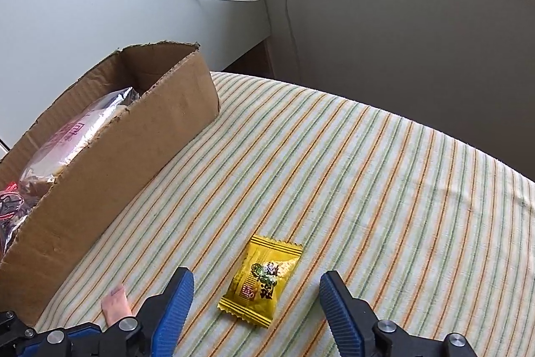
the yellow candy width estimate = 24 millimetres.
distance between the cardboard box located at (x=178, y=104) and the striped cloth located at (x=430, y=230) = 180 millimetres.
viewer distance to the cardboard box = 167 millimetres.
